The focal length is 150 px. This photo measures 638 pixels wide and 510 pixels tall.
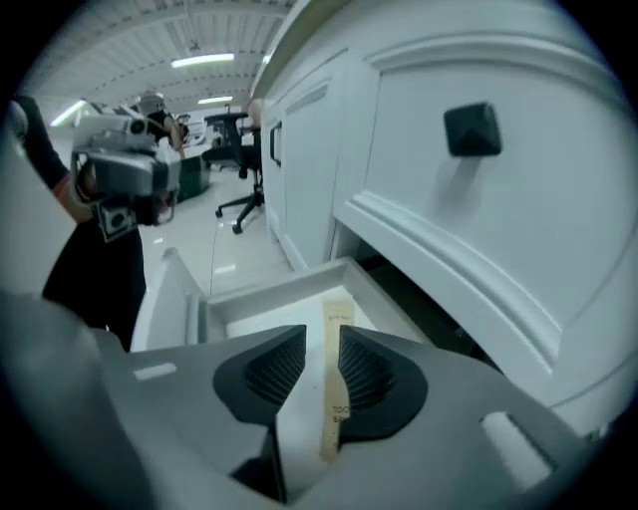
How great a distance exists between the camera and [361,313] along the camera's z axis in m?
0.23

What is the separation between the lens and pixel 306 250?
339 millimetres

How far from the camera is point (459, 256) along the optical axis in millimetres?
74

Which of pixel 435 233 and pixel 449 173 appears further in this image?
pixel 435 233

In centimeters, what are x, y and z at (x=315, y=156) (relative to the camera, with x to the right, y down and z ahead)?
(-0.7, -14.9, 20.7)

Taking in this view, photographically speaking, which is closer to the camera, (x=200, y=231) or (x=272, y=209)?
(x=272, y=209)

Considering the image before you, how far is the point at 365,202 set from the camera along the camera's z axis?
0.14m

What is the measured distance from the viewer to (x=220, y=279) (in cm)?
60.2

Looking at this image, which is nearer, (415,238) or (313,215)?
(415,238)

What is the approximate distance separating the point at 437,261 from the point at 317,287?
17.6 cm

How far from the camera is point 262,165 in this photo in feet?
2.05

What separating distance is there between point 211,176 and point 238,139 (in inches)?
58.49

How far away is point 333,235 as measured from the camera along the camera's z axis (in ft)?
0.76

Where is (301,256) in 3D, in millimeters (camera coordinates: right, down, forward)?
(-48, 7, 385)

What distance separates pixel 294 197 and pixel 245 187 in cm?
129.4

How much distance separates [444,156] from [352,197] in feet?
0.33

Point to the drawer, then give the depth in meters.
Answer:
(270, 290), 0.191 meters

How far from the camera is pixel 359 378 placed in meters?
0.08
